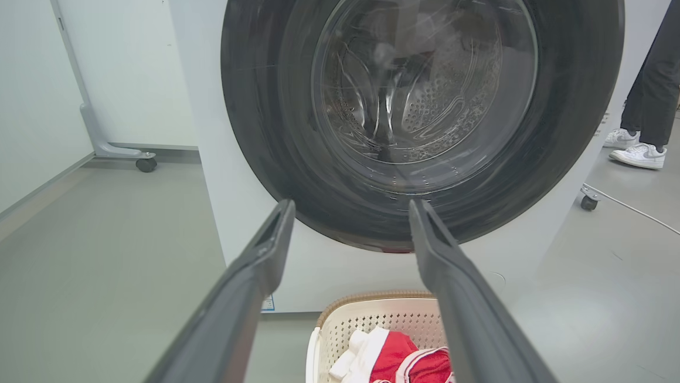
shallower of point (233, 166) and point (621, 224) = point (233, 166)
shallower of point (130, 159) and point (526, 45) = point (526, 45)
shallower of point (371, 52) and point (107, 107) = point (371, 52)
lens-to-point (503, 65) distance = 38.8cm
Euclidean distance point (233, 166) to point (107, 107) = 104.7cm
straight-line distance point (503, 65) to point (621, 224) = 111.2cm
